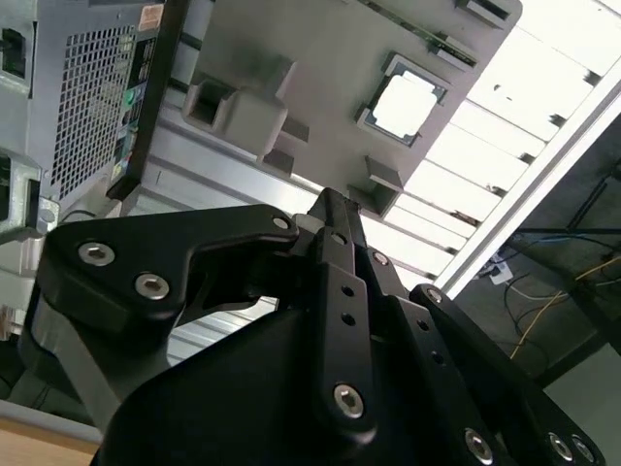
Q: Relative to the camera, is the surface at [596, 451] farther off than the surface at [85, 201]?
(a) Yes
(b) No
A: b
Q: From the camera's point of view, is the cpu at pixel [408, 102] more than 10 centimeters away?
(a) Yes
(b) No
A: a
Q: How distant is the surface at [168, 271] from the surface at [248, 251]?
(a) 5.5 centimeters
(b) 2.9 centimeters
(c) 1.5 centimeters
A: b
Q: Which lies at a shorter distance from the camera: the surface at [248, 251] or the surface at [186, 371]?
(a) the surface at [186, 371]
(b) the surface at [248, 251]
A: a
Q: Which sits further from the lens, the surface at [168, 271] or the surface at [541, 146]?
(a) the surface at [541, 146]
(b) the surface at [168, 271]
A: a
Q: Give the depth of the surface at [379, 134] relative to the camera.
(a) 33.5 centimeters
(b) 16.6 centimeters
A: a
